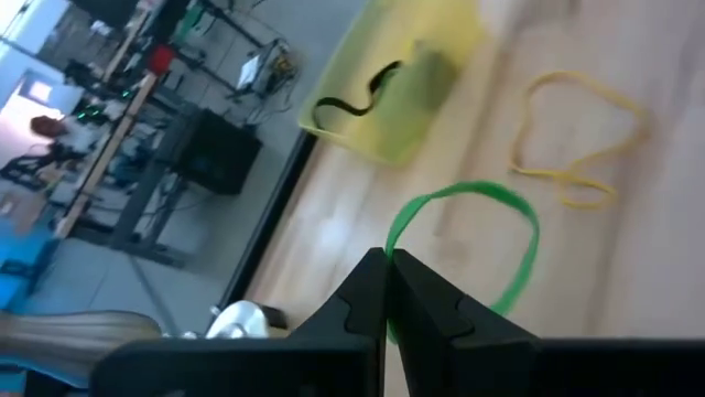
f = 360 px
[INFO] depth order pixel [574, 160] vs pixel [151, 143] - farther: pixel [151, 143]
[INFO] camera range to pixel [370, 62]: 42.0 centimeters
[INFO] camera depth of pixel [266, 138]: 276.0 centimeters
[INFO] range to pixel [180, 317]: 247.8 centimeters
[INFO] pixel [306, 251] to pixel [151, 143] straight line: 314.4 centimeters
[INFO] pixel [266, 138] distance from pixel [355, 223]: 255.4 centimeters
